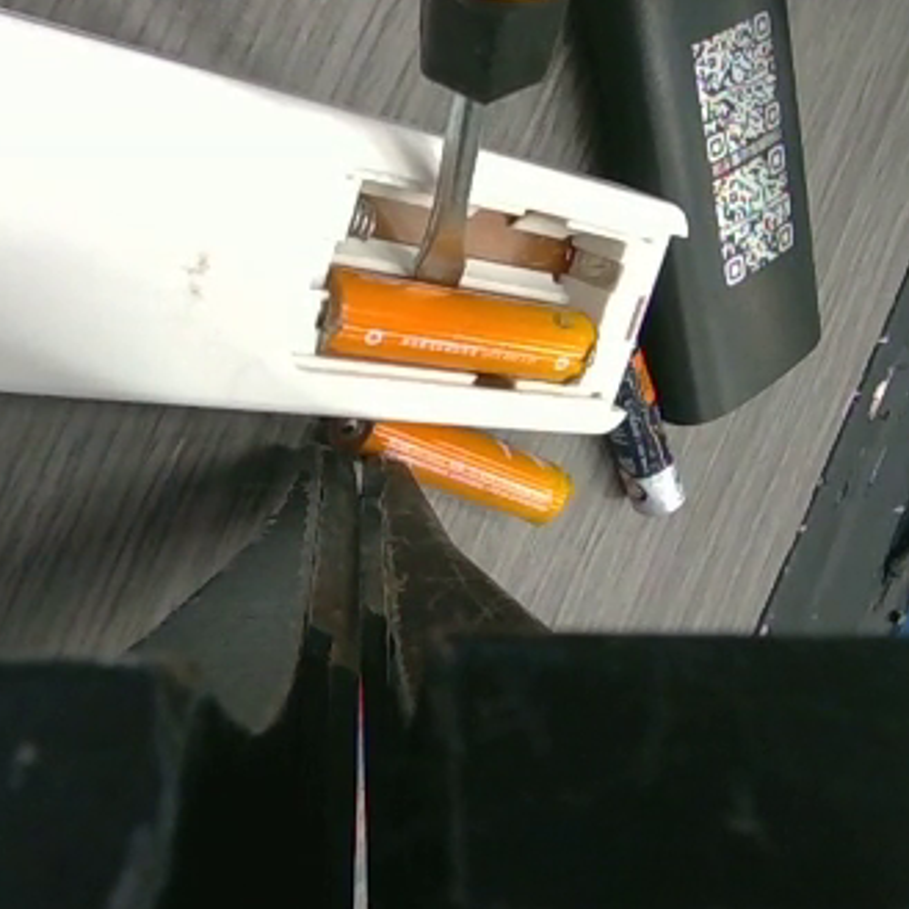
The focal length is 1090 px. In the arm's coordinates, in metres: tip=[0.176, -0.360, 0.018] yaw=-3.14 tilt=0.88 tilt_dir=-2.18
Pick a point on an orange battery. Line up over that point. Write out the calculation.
Orange battery: pixel (385, 319)
Spot straight below the gripper: (332, 463)
Error right in the picture: about -0.009 m (measured parallel to the ground, though from here the point appears right of the landing spot)
Error up in the picture: about 0.025 m
Picture right, in the arm's axes = (cos(yaw), sin(yaw)) = (cos(-3.14), sin(-3.14)) = (-1.000, -0.002)
Picture up, in the arm's axes = (-sin(yaw), cos(yaw)) = (0.002, -1.000)
Move = error right * picture right + error up * picture up = -0.009 * (-1.000, -0.002) + 0.025 * (0.002, -1.000) = (0.009, -0.025) m
New position = tip + move = (0.176, -0.360) + (0.009, -0.025) = (0.185, -0.385) m
Length of the move = sqrt(0.009^2 + (-0.025)^2) = 0.027 m
Lined up to begin with (within 0.02 m)? 0.027 >= 0.02, so no
